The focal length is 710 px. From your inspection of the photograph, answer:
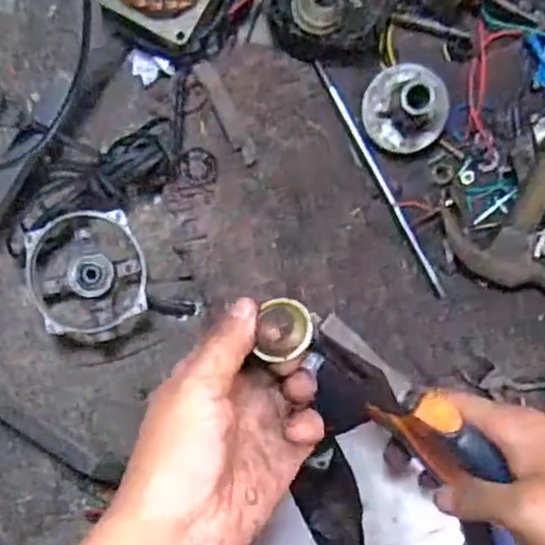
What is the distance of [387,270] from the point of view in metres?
0.53

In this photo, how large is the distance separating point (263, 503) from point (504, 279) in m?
0.28

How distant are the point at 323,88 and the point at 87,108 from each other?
0.17m

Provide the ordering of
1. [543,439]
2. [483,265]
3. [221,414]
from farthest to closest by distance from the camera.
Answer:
[483,265], [543,439], [221,414]

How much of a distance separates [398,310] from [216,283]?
13.4 centimetres

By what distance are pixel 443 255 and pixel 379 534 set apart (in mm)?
203

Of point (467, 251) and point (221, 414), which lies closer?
point (221, 414)

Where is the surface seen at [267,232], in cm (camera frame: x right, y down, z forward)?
(-0.4, -2.8, 52.7)

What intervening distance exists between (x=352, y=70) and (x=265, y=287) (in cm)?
16.4

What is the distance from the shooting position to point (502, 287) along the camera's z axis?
52.0cm

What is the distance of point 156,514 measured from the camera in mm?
270

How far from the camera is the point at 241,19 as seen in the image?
54.3cm

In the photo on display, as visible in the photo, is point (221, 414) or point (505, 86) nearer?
point (221, 414)

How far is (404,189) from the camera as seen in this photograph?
0.53 metres

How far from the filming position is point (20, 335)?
1.733 ft

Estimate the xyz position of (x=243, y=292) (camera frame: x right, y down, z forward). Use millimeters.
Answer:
(-21, 15, 521)

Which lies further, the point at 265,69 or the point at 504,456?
the point at 265,69

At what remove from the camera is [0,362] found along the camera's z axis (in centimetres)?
52.3

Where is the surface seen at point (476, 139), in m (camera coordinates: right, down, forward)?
(0.143, -0.092, 0.532)

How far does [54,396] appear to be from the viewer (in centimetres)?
52.7

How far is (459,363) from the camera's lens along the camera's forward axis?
0.53m

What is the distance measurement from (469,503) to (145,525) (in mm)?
164

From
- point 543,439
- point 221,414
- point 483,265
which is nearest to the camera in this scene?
point 221,414
